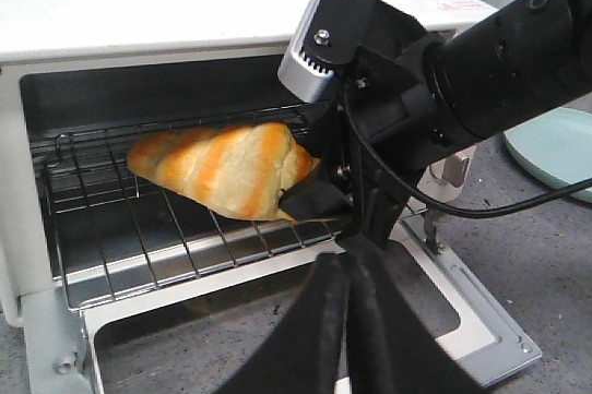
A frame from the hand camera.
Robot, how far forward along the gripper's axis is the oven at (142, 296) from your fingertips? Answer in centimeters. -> 18.9
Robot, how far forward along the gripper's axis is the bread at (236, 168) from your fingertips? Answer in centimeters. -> 21.2
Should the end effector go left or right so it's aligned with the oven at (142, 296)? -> left
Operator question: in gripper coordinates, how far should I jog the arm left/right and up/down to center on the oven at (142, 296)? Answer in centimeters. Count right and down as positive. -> -12.7, 14.0
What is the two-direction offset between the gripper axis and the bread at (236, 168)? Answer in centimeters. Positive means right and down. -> -6.8, 6.3
